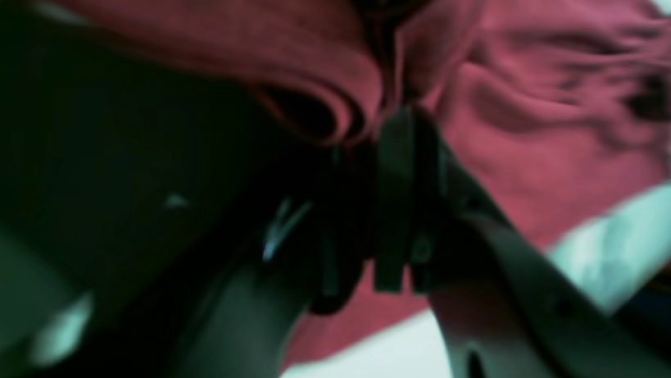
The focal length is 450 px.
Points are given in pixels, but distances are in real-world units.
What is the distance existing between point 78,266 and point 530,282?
104mm

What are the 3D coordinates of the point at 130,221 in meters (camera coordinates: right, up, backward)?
(-0.052, -0.008, -0.120)

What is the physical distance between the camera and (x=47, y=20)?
96 millimetres

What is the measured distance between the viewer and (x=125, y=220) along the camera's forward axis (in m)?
0.12

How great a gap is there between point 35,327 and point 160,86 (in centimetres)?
6.4

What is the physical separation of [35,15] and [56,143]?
0.03 metres

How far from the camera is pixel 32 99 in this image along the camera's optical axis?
0.329ft

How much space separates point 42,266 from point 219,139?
0.165 ft

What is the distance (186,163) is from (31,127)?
1.37 inches

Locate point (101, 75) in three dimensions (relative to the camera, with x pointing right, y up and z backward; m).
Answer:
(-0.054, 0.026, -0.107)

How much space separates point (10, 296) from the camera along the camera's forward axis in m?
0.11

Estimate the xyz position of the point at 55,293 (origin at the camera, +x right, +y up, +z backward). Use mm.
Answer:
(-66, -25, -113)

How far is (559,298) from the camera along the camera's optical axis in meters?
0.06

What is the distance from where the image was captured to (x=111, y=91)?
0.11 metres

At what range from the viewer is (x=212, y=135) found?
0.13 m

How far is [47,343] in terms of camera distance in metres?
0.11

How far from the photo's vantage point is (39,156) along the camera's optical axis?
0.10 m
